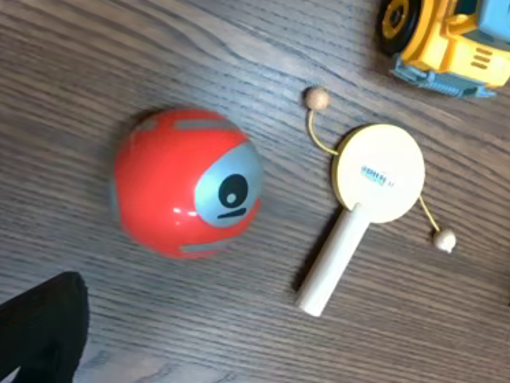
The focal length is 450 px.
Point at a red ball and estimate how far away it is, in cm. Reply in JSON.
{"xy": [188, 170], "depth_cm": 15.3}
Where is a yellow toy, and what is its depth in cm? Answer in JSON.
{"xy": [473, 14], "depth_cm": 17.6}
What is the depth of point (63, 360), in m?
0.086
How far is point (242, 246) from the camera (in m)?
0.221
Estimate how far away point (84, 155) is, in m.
0.195
